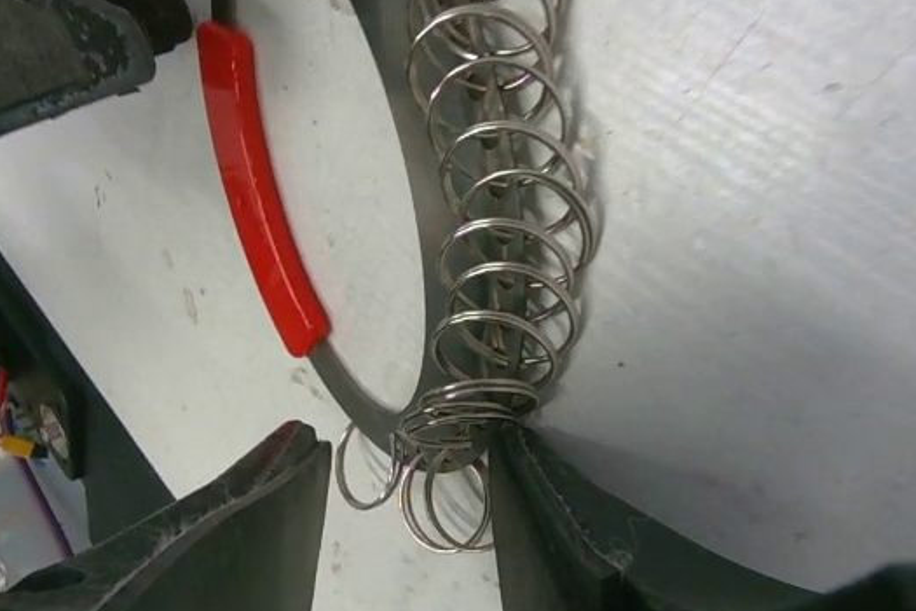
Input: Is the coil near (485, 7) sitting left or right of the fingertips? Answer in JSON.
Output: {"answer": "right"}
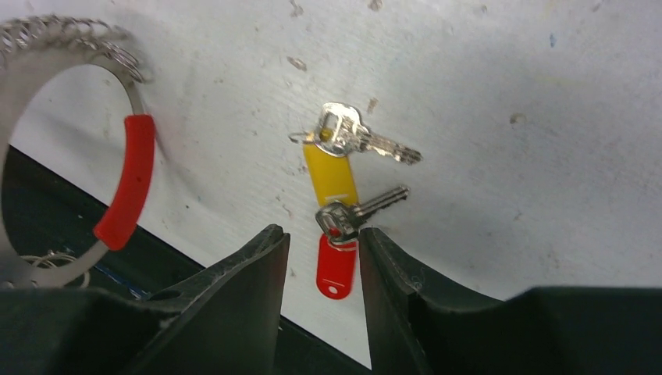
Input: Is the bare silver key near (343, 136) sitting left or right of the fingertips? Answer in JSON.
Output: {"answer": "right"}
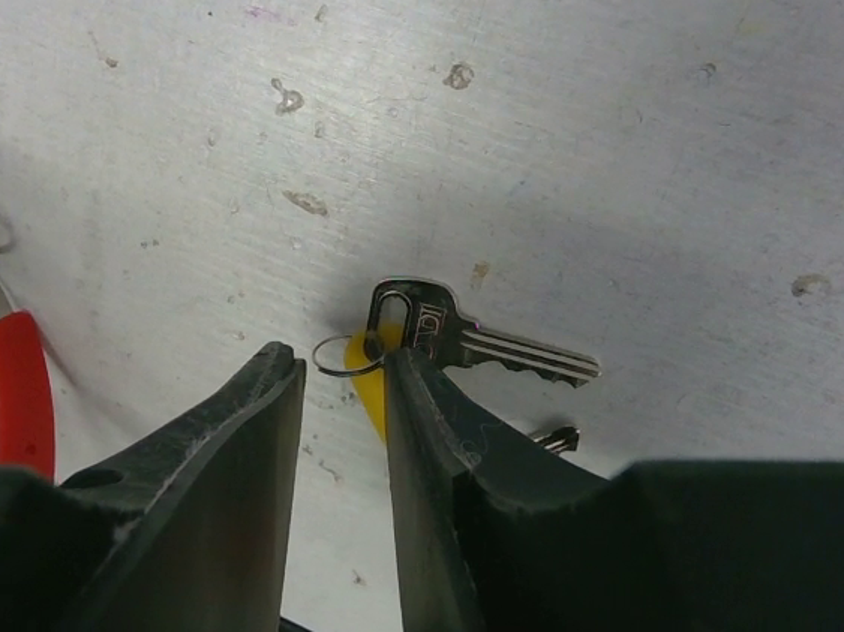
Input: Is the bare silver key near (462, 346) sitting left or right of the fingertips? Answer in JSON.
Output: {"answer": "right"}
